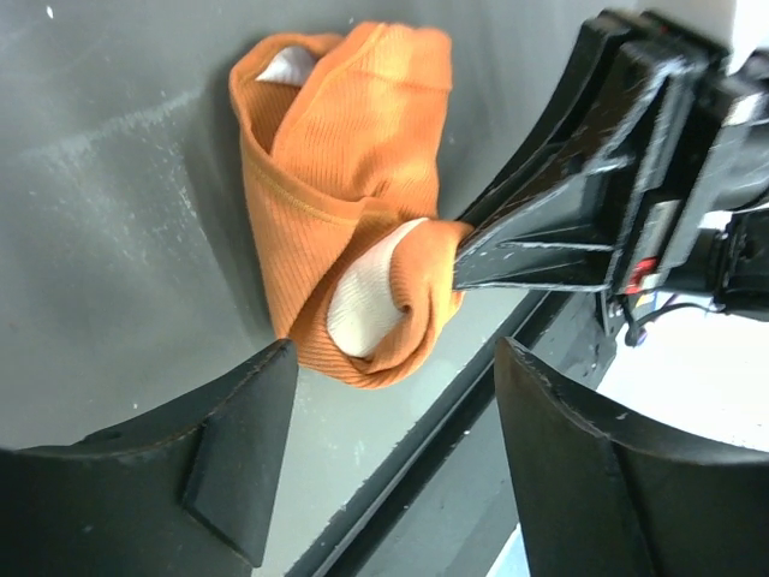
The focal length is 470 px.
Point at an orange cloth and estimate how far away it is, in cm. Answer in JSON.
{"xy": [340, 149], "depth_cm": 16.8}
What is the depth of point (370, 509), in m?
0.251
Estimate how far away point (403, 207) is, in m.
0.191
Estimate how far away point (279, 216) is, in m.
0.151
